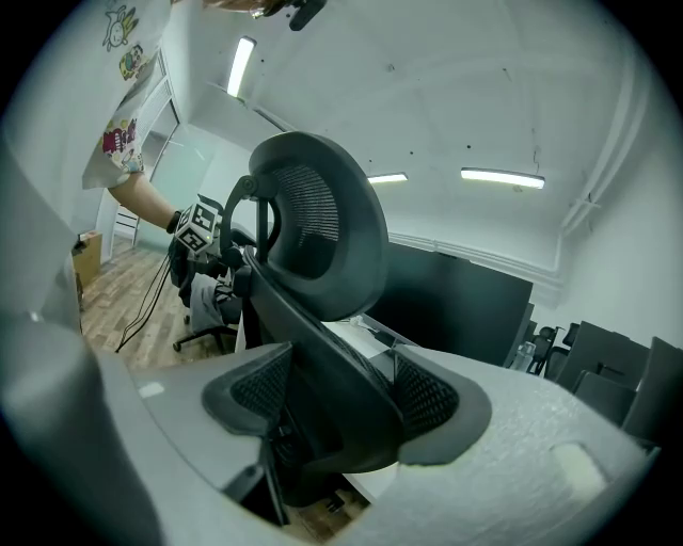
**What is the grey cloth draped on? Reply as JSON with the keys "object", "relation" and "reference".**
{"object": "grey cloth", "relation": "on", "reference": "chair"}

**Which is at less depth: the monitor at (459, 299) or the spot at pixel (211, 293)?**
the monitor at (459, 299)

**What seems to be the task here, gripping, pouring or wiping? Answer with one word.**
Gripping

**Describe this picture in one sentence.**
A fisheye view of an office shows a black mesh-backed chair with a headrest up close, a person's arm beside a cube with black-and-white markers, and dark screens in a white room with ceiling lights.

